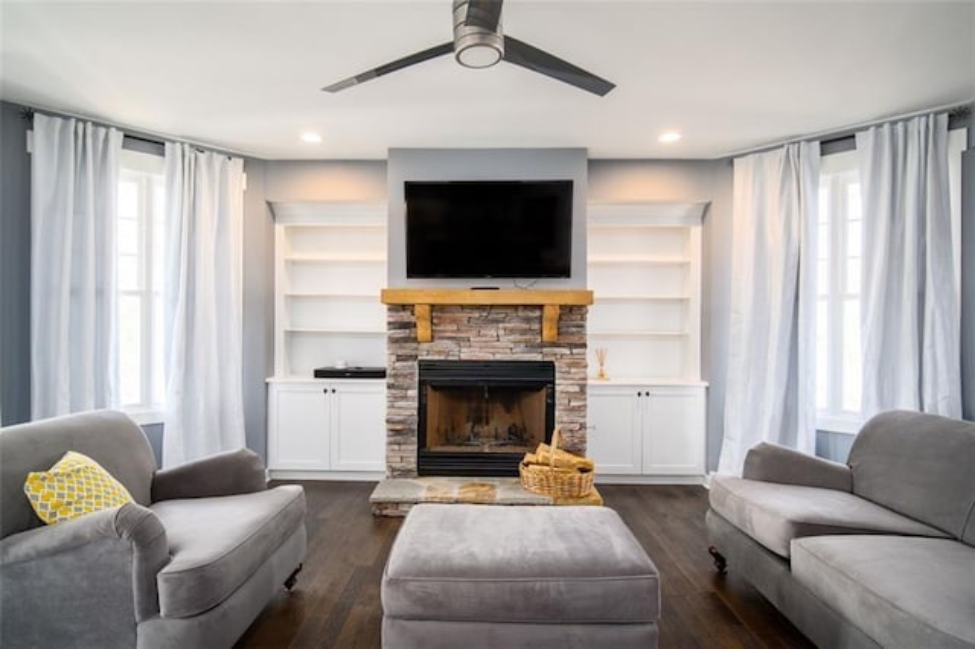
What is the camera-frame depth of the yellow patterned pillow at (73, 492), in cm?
187.4
